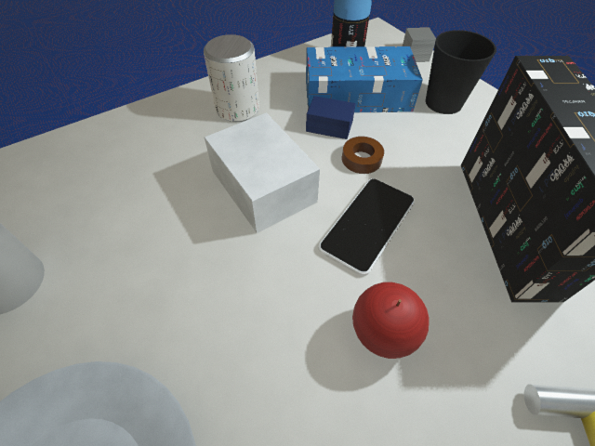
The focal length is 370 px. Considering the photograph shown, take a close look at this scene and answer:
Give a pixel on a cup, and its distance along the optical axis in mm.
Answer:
[456,72], 556 mm

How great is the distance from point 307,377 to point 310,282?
0.107m

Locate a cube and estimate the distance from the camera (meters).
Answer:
(420, 43), 0.690 meters

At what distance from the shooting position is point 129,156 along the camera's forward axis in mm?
564

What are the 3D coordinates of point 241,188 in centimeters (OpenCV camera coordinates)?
(-6.7, -4.2, 44.4)

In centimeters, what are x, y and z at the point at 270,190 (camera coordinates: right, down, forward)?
(-3.2, -3.9, 43.8)

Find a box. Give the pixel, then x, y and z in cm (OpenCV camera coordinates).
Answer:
(364,77), at (10.5, -22.7, 58.2)

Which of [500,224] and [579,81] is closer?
[579,81]

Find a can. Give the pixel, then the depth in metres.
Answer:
(232, 77), 0.545 metres

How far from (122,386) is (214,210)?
23.3 centimetres

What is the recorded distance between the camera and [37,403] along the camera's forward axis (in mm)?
349

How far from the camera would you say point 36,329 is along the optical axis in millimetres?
405

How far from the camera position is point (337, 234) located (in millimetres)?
471

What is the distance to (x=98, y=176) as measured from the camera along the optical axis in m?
0.540

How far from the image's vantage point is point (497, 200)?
0.453 metres

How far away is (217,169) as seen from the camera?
1.685 ft

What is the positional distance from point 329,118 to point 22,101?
1895 millimetres

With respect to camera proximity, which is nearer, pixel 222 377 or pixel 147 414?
pixel 147 414

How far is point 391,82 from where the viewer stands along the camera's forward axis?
1.912ft

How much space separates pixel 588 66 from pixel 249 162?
7.757ft
